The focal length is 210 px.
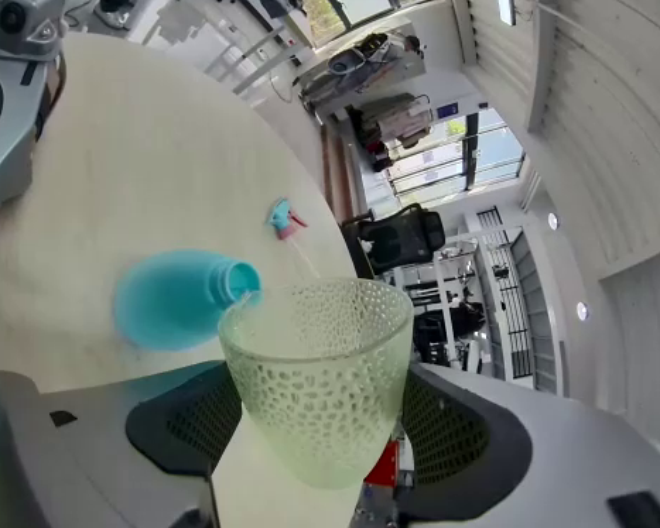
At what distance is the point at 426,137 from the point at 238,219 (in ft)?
18.428

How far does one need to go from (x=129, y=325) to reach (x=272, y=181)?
31.0cm

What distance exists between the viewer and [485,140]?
4361 mm

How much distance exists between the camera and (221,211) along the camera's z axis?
0.246 m

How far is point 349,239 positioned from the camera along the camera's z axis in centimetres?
163.7

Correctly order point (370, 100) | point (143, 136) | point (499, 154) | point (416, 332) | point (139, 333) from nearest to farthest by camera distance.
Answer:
point (139, 333) → point (143, 136) → point (416, 332) → point (370, 100) → point (499, 154)

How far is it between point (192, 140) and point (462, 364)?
6.750ft

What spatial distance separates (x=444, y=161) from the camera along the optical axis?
5075mm

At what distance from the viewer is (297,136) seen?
90.78 inches

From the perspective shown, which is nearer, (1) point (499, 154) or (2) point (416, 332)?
(2) point (416, 332)

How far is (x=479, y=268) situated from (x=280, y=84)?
3.206 m

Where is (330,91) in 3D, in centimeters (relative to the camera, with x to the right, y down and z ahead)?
(2.8, -266.9, 274.5)

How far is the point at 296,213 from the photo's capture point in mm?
390

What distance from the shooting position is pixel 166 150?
184 mm

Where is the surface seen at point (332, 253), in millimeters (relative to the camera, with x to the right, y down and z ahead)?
(7, -25, 510)

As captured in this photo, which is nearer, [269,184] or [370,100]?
[269,184]

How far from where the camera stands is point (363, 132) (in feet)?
12.994

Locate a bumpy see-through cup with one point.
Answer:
[317,376]
